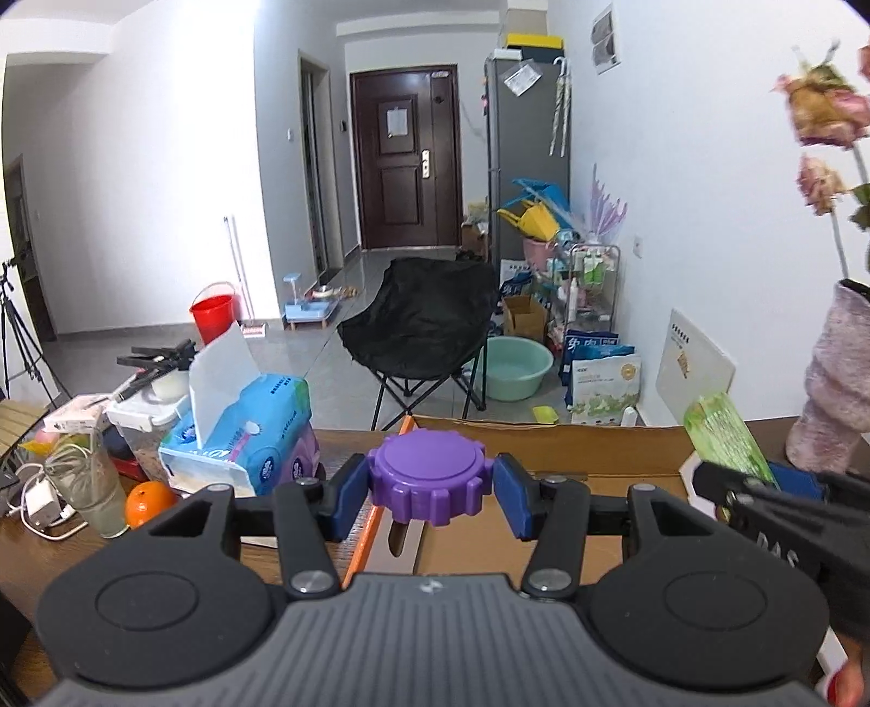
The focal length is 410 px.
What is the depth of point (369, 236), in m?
4.469
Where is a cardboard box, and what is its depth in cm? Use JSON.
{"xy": [523, 312], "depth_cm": 221.3}
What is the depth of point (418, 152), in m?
3.971
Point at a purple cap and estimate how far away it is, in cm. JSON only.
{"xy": [427, 475], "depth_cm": 14.2}
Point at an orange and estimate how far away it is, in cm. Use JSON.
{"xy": [149, 499], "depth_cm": 31.5}
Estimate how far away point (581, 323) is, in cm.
186.2
